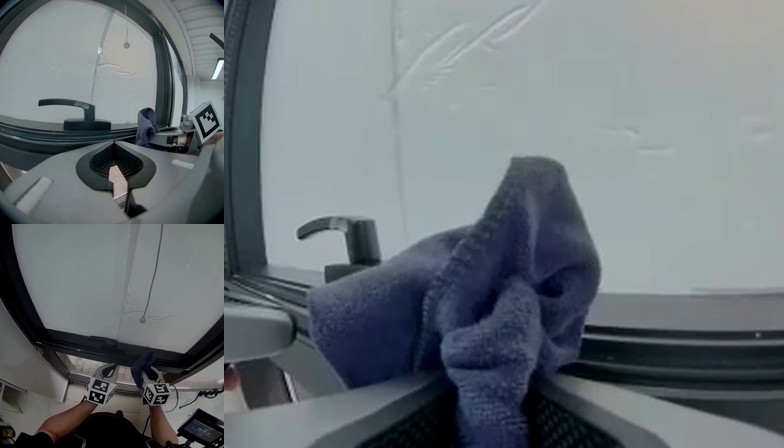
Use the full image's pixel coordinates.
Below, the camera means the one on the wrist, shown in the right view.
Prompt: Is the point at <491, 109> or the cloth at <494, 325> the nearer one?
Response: Going with the cloth at <494, 325>.

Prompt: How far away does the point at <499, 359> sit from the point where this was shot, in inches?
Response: 3.2 in, roughly.

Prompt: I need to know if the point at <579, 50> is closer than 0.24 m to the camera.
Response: Yes.

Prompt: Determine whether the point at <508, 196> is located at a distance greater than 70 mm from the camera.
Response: Yes.

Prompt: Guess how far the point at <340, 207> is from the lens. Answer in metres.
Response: It's about 0.303 m away.

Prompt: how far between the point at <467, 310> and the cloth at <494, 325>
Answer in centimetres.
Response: About 1.1 cm apart.

